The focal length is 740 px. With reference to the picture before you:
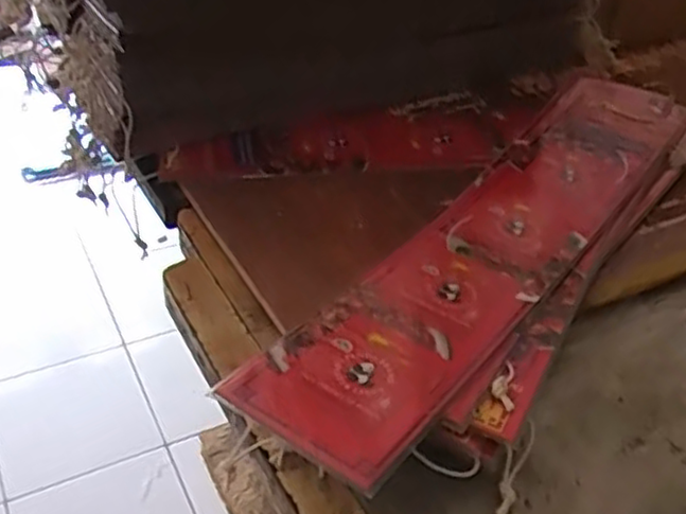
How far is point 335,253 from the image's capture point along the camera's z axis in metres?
0.626

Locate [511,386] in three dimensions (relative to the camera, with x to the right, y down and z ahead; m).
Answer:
(0.103, 0.079, 0.452)

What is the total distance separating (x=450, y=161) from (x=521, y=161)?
3.09 inches

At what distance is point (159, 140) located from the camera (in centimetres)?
66.4

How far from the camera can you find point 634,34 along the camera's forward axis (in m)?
0.997

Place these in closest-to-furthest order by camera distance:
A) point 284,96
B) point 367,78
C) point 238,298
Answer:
point 238,298 < point 284,96 < point 367,78

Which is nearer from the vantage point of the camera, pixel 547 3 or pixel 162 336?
pixel 547 3

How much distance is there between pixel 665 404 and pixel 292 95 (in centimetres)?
46.3

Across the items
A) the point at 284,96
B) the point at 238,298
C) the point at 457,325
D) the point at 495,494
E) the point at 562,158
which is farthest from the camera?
the point at 284,96

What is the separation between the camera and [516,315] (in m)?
0.503

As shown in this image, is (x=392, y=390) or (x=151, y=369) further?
(x=151, y=369)

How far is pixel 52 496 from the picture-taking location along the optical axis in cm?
141.8

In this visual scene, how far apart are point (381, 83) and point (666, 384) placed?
48.9 cm

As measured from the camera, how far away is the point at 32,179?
222.4cm

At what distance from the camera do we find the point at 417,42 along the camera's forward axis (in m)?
0.865

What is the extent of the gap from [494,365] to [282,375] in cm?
13.4

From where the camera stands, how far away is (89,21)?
2.242ft

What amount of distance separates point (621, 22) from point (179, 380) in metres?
1.149

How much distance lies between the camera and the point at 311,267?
620 millimetres

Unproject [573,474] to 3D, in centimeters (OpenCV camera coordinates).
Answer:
(14.1, 13.3, 45.5)

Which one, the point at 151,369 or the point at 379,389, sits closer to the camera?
the point at 379,389

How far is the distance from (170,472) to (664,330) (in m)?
1.147

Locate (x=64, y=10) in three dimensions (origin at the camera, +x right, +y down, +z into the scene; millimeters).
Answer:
(-256, -227, 682)
